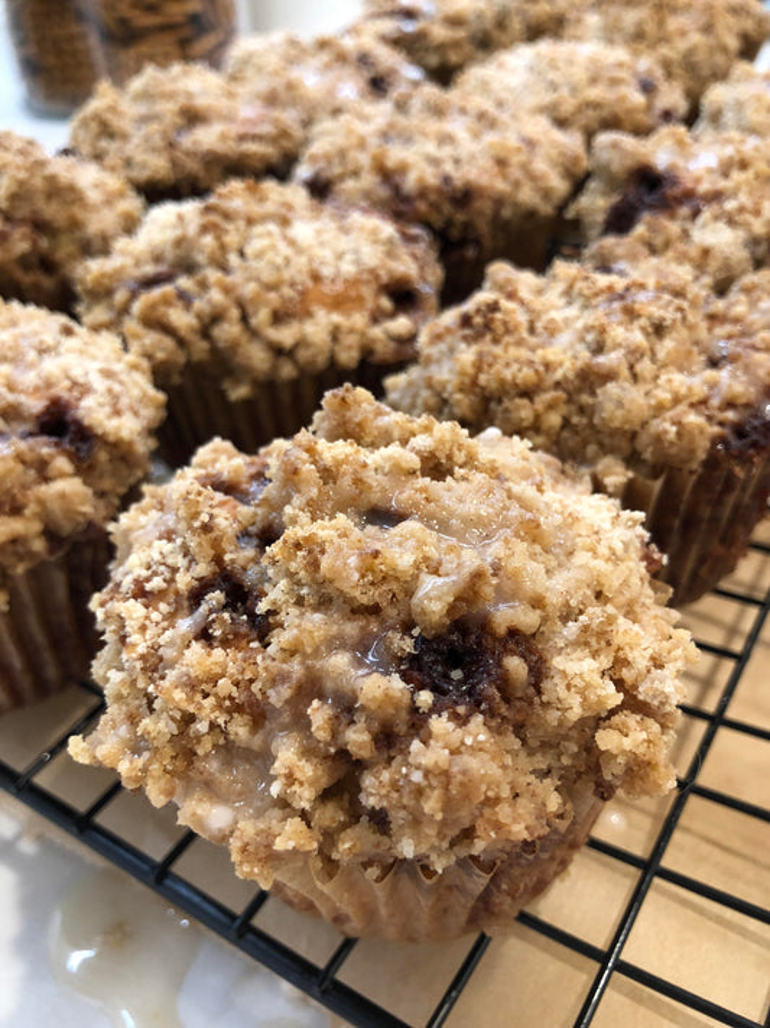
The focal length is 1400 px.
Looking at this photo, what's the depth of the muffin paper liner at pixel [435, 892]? 20.8 cm
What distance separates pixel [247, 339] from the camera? 28.0 cm
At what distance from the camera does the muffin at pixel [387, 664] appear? 19.5 cm
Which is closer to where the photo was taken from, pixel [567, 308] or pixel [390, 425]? Pixel [390, 425]
